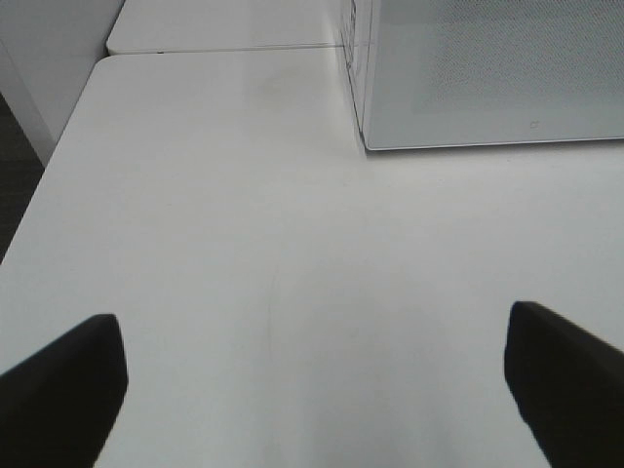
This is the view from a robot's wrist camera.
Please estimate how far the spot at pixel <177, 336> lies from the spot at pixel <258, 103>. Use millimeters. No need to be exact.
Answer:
About 336 millimeters, straight-line.
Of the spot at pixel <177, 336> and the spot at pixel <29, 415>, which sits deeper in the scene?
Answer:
I'd go with the spot at pixel <177, 336>.
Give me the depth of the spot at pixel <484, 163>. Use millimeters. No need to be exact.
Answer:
Maybe 533 millimeters.
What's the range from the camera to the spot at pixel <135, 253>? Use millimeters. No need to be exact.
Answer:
About 455 millimeters from the camera.
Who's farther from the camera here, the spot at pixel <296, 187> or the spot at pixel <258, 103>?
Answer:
The spot at pixel <258, 103> is farther.
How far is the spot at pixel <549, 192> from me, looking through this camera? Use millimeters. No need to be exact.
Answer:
500 millimeters.
